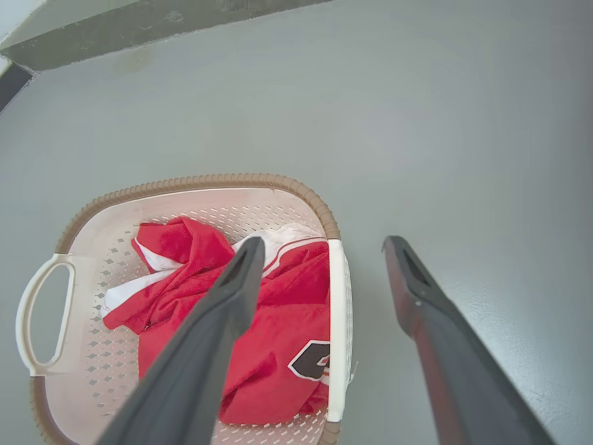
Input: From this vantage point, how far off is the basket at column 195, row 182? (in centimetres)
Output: The camera is 26.7 cm from the basket at column 195, row 182.
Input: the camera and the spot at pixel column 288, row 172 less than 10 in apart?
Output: no
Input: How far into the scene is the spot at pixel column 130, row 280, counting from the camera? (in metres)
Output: I'd say 0.349 m.
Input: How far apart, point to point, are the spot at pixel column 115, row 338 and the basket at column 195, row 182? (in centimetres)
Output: Roughly 21.8 cm in a straight line.
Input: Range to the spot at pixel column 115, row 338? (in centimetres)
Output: Approximately 34.8 cm.
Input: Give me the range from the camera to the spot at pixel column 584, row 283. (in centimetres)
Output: Somewhere near 26.7 cm.
